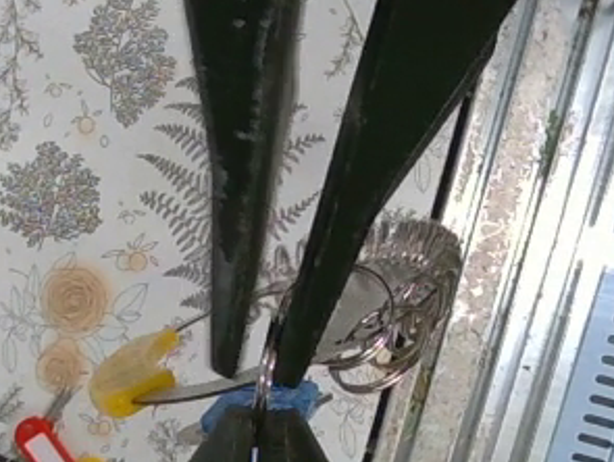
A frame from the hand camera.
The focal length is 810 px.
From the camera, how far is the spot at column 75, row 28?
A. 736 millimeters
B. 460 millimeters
B.
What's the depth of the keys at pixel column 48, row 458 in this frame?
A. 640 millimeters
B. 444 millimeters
B.
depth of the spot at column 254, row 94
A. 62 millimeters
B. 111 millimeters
B.
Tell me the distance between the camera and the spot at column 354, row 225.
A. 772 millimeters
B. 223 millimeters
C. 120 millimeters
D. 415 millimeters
C.
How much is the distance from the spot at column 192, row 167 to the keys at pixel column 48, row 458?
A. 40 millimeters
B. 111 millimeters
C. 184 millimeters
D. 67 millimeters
C.
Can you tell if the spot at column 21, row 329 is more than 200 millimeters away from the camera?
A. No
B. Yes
B.
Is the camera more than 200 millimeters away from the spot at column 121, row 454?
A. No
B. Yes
B.
